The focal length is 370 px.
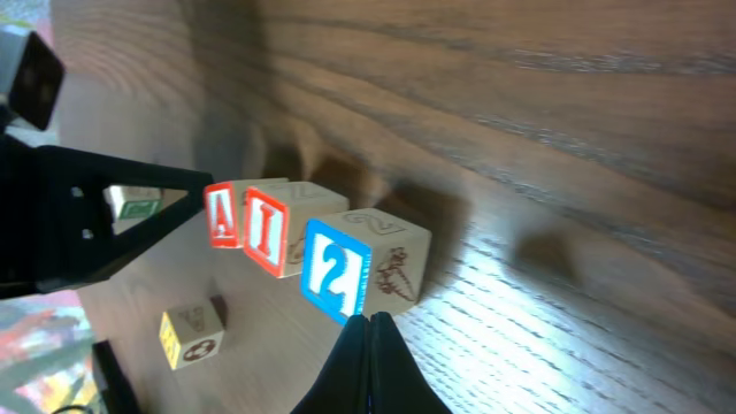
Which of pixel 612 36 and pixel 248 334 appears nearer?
pixel 612 36

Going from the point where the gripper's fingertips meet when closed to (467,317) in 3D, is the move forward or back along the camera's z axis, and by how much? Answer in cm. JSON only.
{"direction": "forward", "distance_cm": 2.5}

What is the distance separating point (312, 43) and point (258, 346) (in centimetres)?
17.1

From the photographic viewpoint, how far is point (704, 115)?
7.6 centimetres

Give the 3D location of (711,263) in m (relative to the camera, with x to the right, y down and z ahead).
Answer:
(0.072, 0.012, 0.077)

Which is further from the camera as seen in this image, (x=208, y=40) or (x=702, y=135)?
(x=208, y=40)

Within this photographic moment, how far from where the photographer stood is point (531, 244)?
103 millimetres

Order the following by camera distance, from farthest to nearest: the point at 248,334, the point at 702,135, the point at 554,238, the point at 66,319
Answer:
the point at 66,319 → the point at 248,334 → the point at 554,238 → the point at 702,135

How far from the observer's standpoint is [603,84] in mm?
87

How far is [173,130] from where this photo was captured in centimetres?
28.5

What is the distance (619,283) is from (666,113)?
40mm

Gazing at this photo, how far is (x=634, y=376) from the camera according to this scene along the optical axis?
8.9cm

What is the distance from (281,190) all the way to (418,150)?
0.187 ft

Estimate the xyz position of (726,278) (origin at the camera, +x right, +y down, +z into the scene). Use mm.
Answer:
(74, 15, 76)

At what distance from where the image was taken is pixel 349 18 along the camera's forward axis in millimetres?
143

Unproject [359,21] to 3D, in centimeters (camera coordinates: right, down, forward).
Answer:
(-0.2, -6.9, 13.9)

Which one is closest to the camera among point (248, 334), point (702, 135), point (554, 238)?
point (702, 135)

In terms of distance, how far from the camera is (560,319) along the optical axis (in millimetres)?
99

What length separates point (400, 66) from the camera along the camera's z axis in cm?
12.8

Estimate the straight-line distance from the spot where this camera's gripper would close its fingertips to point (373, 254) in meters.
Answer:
0.024

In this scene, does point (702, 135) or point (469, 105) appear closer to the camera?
point (702, 135)

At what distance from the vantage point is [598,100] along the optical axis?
0.088m

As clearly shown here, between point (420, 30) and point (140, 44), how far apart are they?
301 millimetres

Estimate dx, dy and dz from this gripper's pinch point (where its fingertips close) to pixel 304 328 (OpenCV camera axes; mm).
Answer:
(-30, 27, 91)

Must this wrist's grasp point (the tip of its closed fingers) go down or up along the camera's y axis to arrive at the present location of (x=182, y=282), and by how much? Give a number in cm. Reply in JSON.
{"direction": "down", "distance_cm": 2.8}

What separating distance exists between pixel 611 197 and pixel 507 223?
0.027 meters

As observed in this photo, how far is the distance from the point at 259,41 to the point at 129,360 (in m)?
0.467
